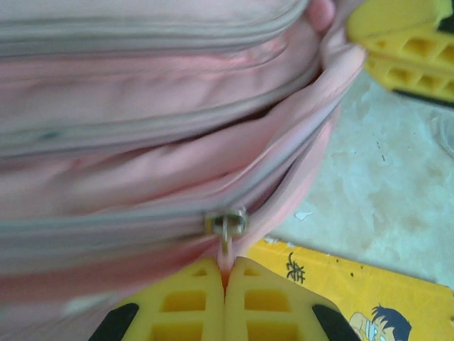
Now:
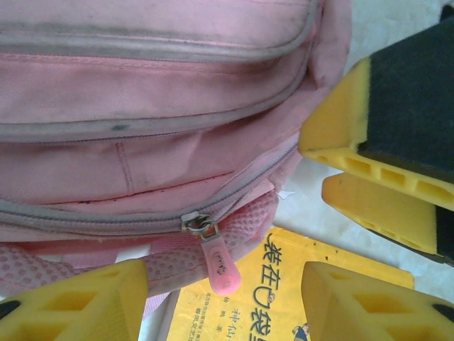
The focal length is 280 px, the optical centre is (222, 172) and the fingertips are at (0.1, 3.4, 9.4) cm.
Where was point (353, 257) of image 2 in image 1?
[380, 272]
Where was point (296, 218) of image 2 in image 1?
[317, 237]
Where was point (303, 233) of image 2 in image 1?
[324, 251]
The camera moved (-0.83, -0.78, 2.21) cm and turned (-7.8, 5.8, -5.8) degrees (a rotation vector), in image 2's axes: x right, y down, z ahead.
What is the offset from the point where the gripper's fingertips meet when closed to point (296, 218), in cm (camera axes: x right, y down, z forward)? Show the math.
In image 1: (317, 237)
Lens distortion: small
Corrected for the turn = (317, 237) rotated by (7.8, -5.8, 5.8) degrees = (280, 204)
Disparity in x = 280 − 296 = -16 px
Pixels from centre = 280 − 222 = 58 px
Depth = (focal length × move right − pixels from centre × move ahead) ÷ disparity = (280 × (-0.83) − 58 × 2.21) ÷ (-16) = (-232.4 − 128.18) ÷ (-16) = -360.58 ÷ (-16) = 22.5 cm
Right of the camera = (x − centre x) × depth ÷ focal length = (296 − 222) × 22.5 ÷ 280 = 5.9 cm
Down from the camera = (y − centre y) × depth ÷ focal length = (218 − 172) × 22.5 ÷ 280 = 3.7 cm
Offset = (right, down, depth) − fingertips = (5.9, 3.7, 22.5) − (0.1, 3.4, 9.4) = (5.8, 0.3, 13.1) cm
Would closing now pinch that exact spot? no
